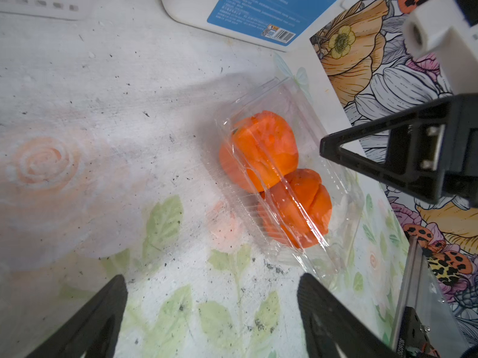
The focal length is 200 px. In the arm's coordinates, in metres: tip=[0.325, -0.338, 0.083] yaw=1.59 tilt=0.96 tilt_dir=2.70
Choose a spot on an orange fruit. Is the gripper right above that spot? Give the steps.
Orange fruit: at (262, 137)
Spot straight below the gripper: (161, 273)
Offset right in the picture ≈ 0.069 m
Offset up in the picture ≈ 0.110 m
Picture right, in the arm's axes = (cos(yaw), sin(yaw)) = (cos(1.59), sin(1.59)) = (-0.019, 1.000)
Picture up, in the arm's axes = (-sin(yaw), cos(yaw)) = (-1.000, -0.019)
Move = offset right · picture right + offset up · picture up = 0.069 · (-0.019, 1.000) + 0.110 · (-1.000, -0.019) = (-0.111, 0.067) m
New position = tip + move = (0.325, -0.338) + (-0.111, 0.067) = (0.214, -0.271) m
Length of the move = √((-0.111)² + 0.067²) = 0.130 m
Lined up (within 0.02 m)? 0.130 ≥ 0.02, so no
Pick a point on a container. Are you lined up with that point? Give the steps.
Container: at (274, 211)
Spot straight below the gripper: (161, 273)
Offset right in the picture ≈ 0.091 m
Offset up in the picture ≈ 0.048 m
Picture right, in the arm's axes = (cos(yaw), sin(yaw)) = (cos(1.59), sin(1.59)) = (-0.019, 1.000)
Picture up, in the arm's axes = (-sin(yaw), cos(yaw)) = (-1.000, -0.019)
Move = offset right · picture right + offset up · picture up = 0.091 · (-0.019, 1.000) + 0.048 · (-1.000, -0.019) = (-0.050, 0.090) m
New position = tip + move = (0.325, -0.338) + (-0.050, 0.090) = (0.275, -0.248) m
Length of the move = √((-0.050)² + 0.090²) = 0.103 m
Lined up (within 0.02 m)? 0.103 ≥ 0.02, so no
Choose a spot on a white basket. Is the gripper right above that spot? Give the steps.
White basket: at (69, 14)
Spot straight below the gripper: (161, 273)
Offset right in the picture ≈ -0.098 m
Offset up in the picture ≈ 0.189 m
Picture right, in the arm's axes = (cos(yaw), sin(yaw)) = (cos(1.59), sin(1.59)) = (-0.019, 1.000)
Picture up, in the arm's axes = (-sin(yaw), cos(yaw)) = (-1.000, -0.019)
Move = offset right · picture right + offset up · picture up = -0.098 · (-0.019, 1.000) + 0.189 · (-1.000, -0.019) = (-0.187, -0.102) m
New position = tip + move = (0.325, -0.338) + (-0.187, -0.102) = (0.138, -0.440) m
Length of the move = √((-0.187)² + (-0.102)²) = 0.213 m
Lined up (within 0.02 m)? 0.213 ≥ 0.02, so no
